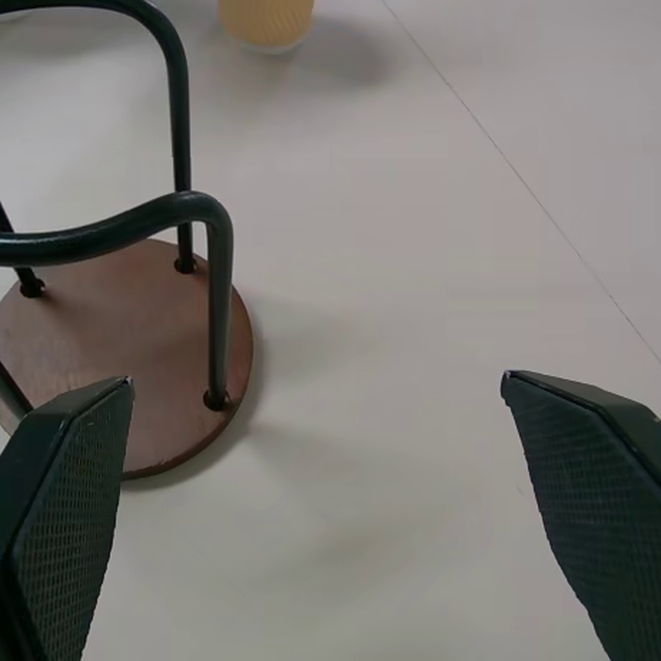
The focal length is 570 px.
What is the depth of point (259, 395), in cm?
22.2
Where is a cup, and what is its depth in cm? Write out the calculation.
Location: (266, 9)
Edges: (219, 13), (311, 13)
Apparent size = 311 - 219 = 92 px
True size ≈ 5.4 cm
Distance = focal length × true size / apparent size = 570 × 5.4 / 92 = 33.5 cm
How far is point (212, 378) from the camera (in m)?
0.19
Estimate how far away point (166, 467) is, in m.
0.20
